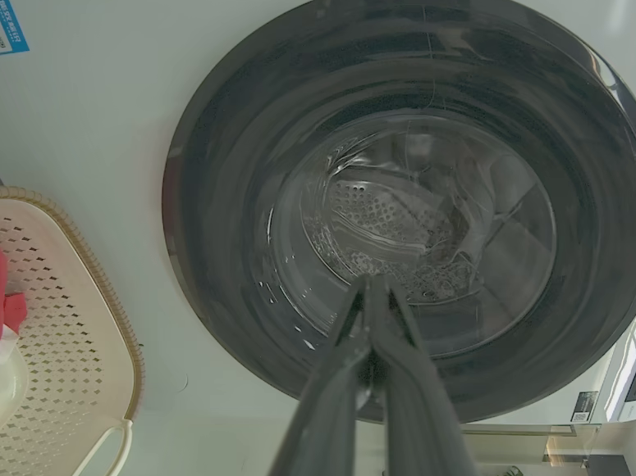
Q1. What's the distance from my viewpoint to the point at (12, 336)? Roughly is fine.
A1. 46cm

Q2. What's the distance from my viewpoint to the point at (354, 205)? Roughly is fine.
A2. 45cm

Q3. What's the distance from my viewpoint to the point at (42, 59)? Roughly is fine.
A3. 39cm

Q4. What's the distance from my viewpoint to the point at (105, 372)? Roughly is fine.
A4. 50cm

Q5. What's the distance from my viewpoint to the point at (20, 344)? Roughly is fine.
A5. 49cm

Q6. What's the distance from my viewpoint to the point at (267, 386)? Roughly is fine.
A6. 55cm

